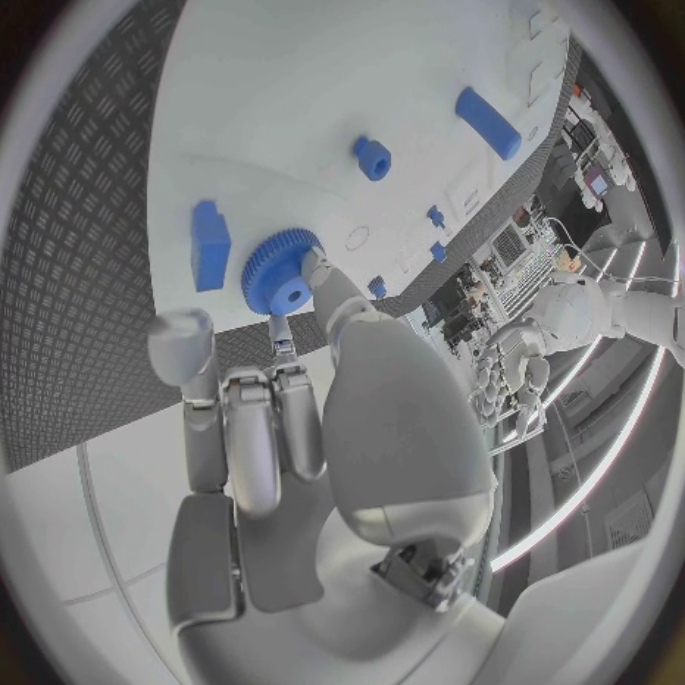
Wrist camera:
Q: Camera distance of the blue gear at <278, 277>?
1. 0.05 metres
2. 0.11 metres
3. 0.25 metres
4. 0.02 metres
A: 2.
Q: Can you tell me which is farther away, the spot at <377, 191> or the spot at <168, 290>?
1. the spot at <168, 290>
2. the spot at <377, 191>
A: 2.
Q: Is the separation between the spot at <238, 200> and the camera under 0.03 metres?
1. No
2. Yes
A: 1.
Q: The blue block at <210, 243> is how far from the camera?
1. 0.06 metres
2. 0.11 metres
A: 1.
Q: Which sits closer to the camera, the spot at <225, 202> or the spot at <440, 327>, in this frame?
1. the spot at <225, 202>
2. the spot at <440, 327>
A: 1.
Q: Camera-to-spot at <343, 162> range?
1. 0.12 metres
2. 0.08 metres
A: 2.
Q: From where this photo was taken, how far away is the spot at <403, 252>?
1. 0.24 metres
2. 0.94 metres
3. 0.47 metres
A: 1.
Q: Based on this photo, what's the distance between the blue block at <210, 243> and the blue gear at <278, 277>?
1. 0.09 metres
2. 0.12 metres
3. 0.06 metres
A: 3.
